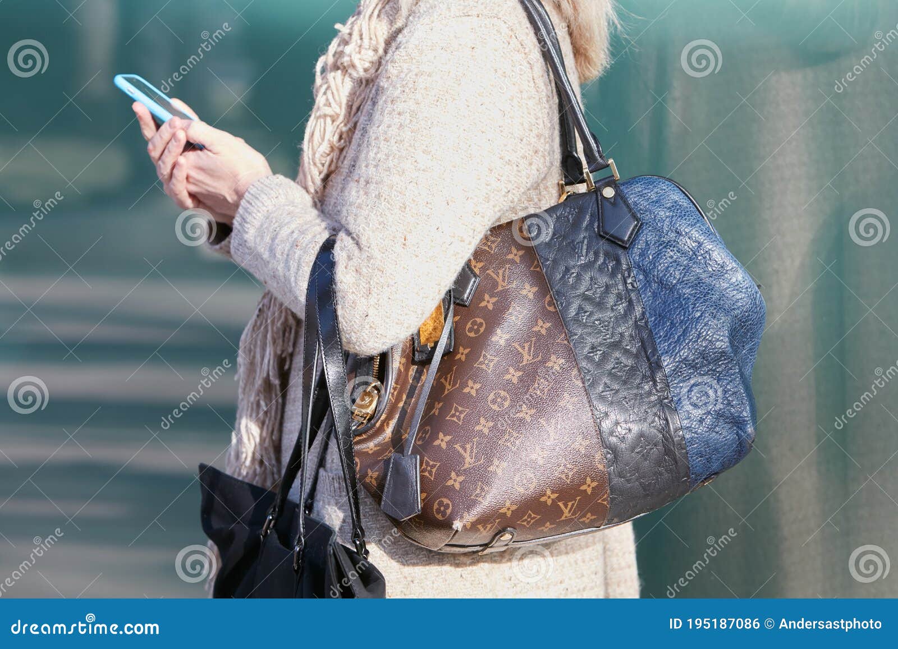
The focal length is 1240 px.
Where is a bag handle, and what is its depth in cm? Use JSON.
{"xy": [331, 380], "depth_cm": 120.8}
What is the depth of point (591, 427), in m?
1.210
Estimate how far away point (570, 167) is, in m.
1.322
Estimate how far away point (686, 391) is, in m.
1.231
